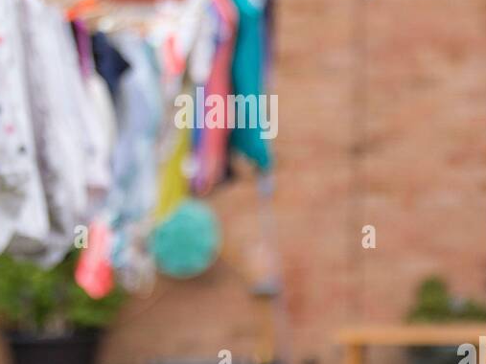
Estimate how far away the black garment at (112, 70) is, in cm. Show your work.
Edges: (96, 30), (116, 101)
True size: about 25.6 cm
Size in the image = sqrt((116 - 96)^2 + (101 - 30)^2) = 74 px
Focal length: about 1490 px
Distance from the camera = focal length * true size / size in the image = 1490 * 25.6 / 74 = 515.5 cm
